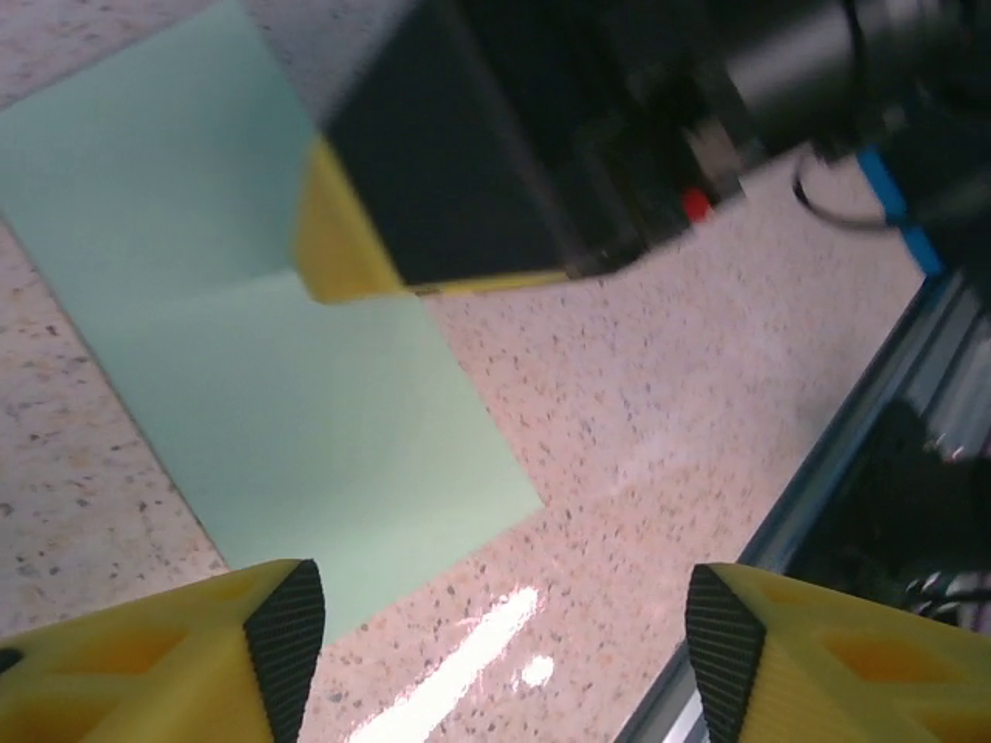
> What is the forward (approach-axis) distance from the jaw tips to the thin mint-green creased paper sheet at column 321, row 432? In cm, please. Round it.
11
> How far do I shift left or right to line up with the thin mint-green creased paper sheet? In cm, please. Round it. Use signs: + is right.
-7
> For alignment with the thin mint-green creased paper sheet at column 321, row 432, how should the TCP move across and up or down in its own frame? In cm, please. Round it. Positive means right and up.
-7, -4
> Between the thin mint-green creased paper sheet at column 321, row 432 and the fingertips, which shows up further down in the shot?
the fingertips
